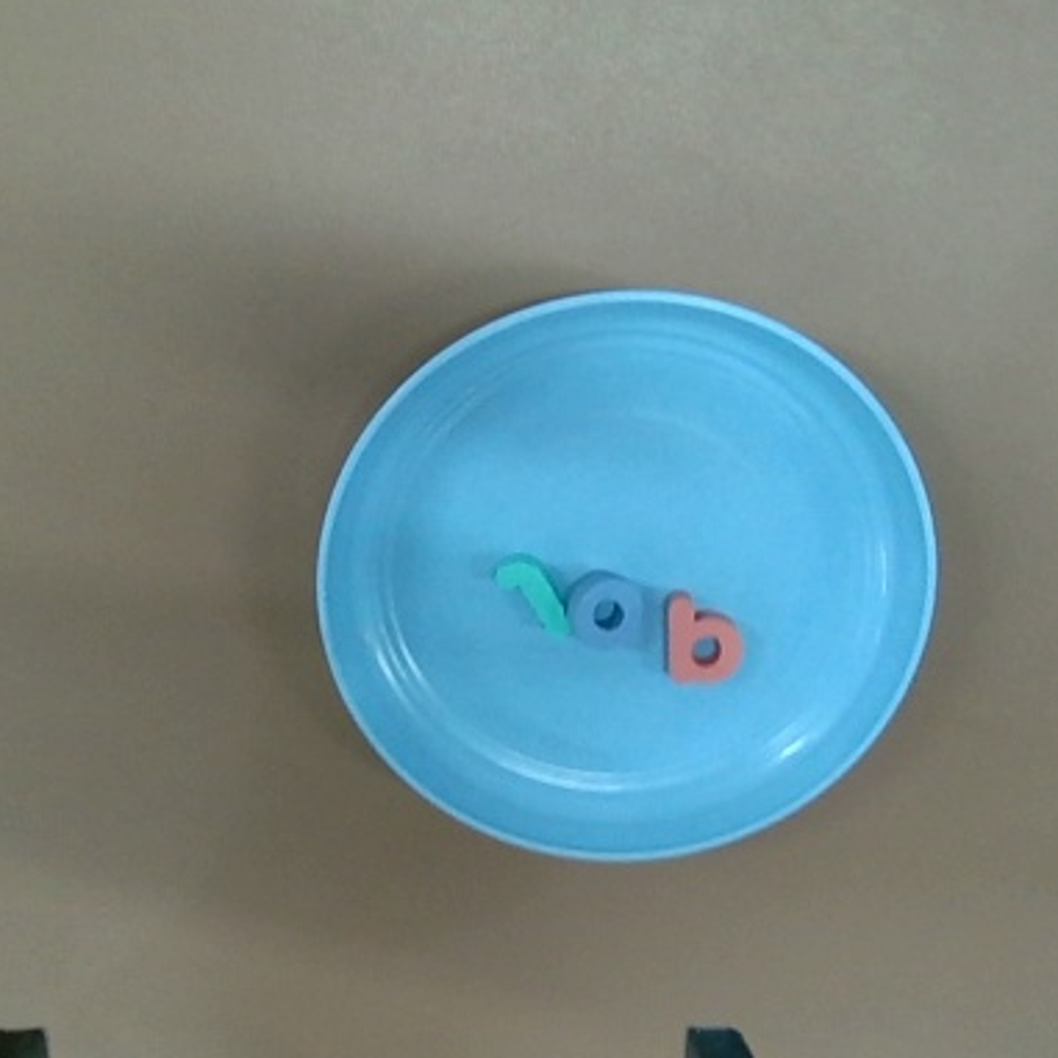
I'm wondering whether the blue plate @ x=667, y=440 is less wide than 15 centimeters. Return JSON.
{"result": false}
